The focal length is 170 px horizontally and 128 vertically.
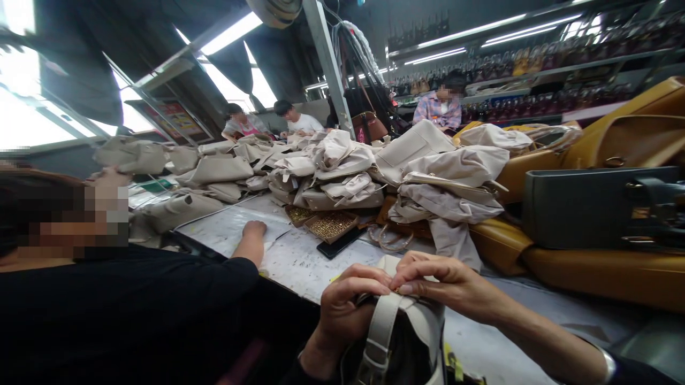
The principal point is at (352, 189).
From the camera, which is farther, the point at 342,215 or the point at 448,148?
the point at 342,215

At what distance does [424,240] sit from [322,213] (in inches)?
15.27

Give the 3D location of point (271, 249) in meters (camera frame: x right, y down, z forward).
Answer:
(-0.279, 0.272, 0.576)

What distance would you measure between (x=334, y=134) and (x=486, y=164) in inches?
18.85

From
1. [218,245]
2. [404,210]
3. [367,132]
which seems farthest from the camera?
[367,132]

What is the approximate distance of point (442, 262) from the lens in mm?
210

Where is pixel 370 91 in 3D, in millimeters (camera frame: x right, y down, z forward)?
(85, -630, 800)

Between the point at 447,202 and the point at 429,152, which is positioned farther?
the point at 429,152

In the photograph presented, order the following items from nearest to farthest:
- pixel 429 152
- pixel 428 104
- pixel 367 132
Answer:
1. pixel 429 152
2. pixel 367 132
3. pixel 428 104

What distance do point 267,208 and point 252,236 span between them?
0.290m

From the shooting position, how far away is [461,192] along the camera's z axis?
372 millimetres

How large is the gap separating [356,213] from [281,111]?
5.784 ft

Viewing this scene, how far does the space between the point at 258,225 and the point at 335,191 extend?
15.37 inches

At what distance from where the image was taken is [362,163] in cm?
52.0

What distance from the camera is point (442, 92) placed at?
1.446 m

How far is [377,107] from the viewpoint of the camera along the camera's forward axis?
841 millimetres

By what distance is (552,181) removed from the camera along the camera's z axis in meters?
0.300

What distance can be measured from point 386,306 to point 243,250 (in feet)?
1.723

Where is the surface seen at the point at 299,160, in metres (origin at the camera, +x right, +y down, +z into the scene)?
(-0.217, -0.163, 0.683)

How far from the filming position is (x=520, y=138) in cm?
45.1

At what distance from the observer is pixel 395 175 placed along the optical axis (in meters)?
0.531

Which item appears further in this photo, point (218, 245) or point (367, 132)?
point (367, 132)

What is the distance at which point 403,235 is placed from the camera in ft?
1.685
